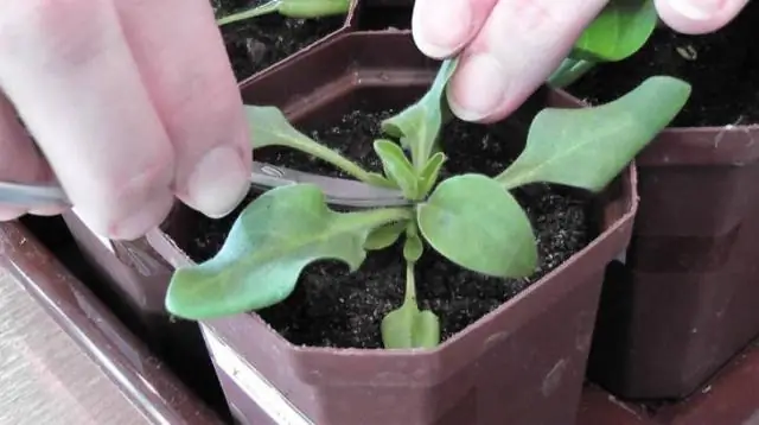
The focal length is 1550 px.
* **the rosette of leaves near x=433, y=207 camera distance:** 31.0 centimetres
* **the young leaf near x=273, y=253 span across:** 1.9 centimetres
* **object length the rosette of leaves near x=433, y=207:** 11.0 centimetres
